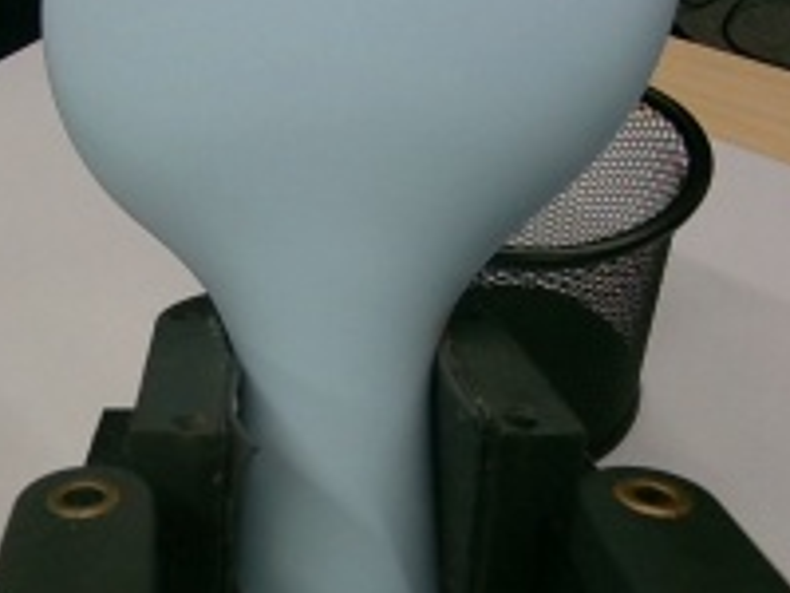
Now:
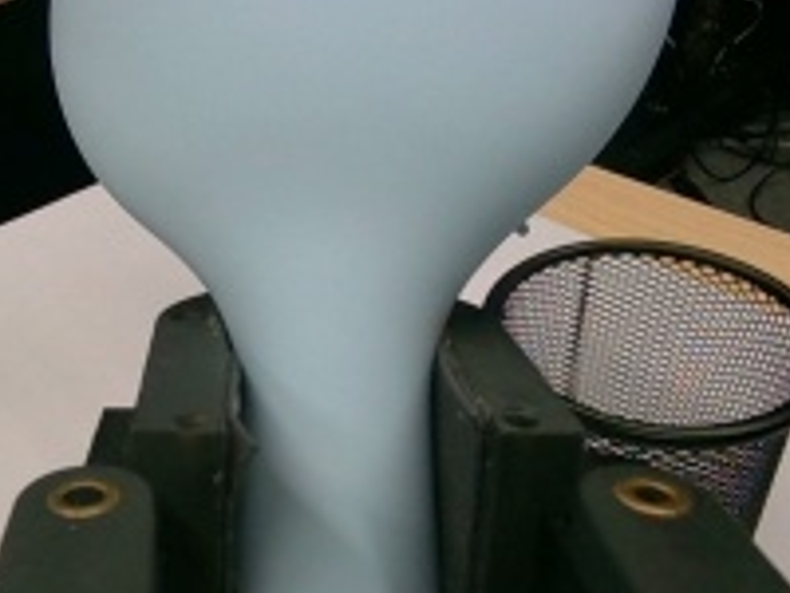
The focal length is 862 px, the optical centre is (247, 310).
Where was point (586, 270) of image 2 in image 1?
hidden
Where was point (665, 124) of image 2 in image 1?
out of view
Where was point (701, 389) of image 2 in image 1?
[598, 212]
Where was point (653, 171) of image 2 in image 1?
hidden
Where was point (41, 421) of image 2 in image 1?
out of view
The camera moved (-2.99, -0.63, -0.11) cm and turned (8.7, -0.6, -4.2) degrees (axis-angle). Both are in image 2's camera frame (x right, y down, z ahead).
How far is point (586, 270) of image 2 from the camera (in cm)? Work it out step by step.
Match in image 1: hidden, so can't triangulate
Depth ≈ 27.2 cm
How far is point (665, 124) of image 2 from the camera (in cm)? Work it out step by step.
Match in image 1: out of view, so can't triangulate
Depth ≈ 172.0 cm
